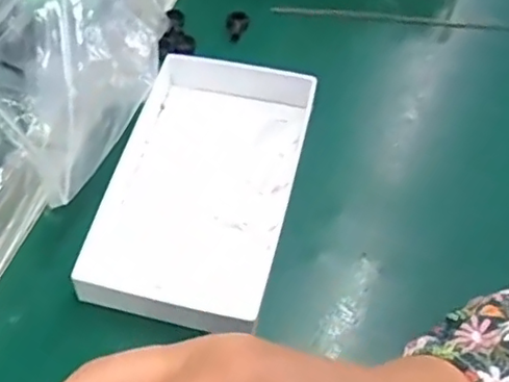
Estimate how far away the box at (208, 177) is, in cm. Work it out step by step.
Endpoints: (225, 61), (159, 321)
Physical span ~ 15.8 cm
Apparent span = sqrt((225 - 159)**2 + (321 - 61)**2) = 268 px
Focal length ~ 670 px
Depth = focal length * physical span / apparent span = 670 * 15.8 / 268 = 39.5 cm
